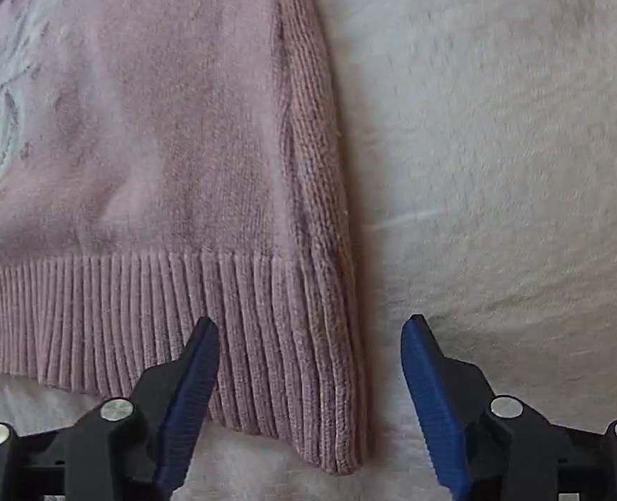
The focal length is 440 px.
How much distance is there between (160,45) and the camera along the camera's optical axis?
0.557 ft

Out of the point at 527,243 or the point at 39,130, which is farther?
the point at 39,130

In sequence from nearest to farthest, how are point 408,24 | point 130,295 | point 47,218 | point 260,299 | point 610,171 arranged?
point 610,171 < point 408,24 < point 260,299 < point 130,295 < point 47,218

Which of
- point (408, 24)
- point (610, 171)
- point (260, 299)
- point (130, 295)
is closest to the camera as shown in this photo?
point (610, 171)

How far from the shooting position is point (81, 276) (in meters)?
0.203

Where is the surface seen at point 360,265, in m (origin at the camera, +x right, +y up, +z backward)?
(0.016, -0.005, -0.133)

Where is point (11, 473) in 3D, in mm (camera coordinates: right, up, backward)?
(-52, -41, -57)

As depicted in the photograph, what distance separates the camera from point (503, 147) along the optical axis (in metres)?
0.112

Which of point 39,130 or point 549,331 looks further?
point 39,130

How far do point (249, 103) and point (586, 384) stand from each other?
0.477 ft

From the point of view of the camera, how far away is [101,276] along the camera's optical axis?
0.196m

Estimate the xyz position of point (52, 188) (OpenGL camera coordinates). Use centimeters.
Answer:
(-14.3, 3.2, -21.0)

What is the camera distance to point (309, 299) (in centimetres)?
13.8

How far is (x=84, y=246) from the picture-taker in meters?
0.201

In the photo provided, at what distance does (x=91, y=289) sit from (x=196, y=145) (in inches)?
3.77

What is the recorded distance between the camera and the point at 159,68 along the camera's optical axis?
0.559 ft

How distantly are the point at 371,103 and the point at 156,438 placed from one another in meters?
0.112

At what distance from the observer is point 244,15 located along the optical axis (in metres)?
0.148

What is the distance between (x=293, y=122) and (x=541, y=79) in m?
0.081

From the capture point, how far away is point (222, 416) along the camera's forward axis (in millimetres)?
161

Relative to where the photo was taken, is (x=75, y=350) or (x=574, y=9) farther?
(x=75, y=350)

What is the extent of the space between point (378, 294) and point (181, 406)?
69 mm

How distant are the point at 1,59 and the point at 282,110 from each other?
0.286 metres
